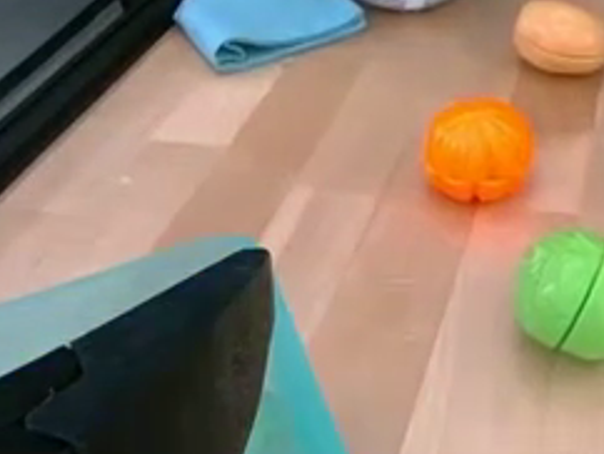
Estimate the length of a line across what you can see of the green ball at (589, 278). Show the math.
True size ~ 4.4 cm
Opposite edges: (567, 354), (602, 237)
Size in pixels = sqrt((602 - 567)**2 + (354 - 237)**2) = 122 px
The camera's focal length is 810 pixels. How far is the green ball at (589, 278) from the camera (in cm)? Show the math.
Distance = focal length * true size / size in pixels = 810 * 4.4 / 122 = 29.2 cm
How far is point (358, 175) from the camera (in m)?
0.405
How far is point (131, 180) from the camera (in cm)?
41.1
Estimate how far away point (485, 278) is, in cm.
34.3
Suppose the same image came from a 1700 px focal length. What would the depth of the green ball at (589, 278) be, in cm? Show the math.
Distance = focal length * true size / size in pixels = 1700 * 4.4 / 122 = 61.3 cm
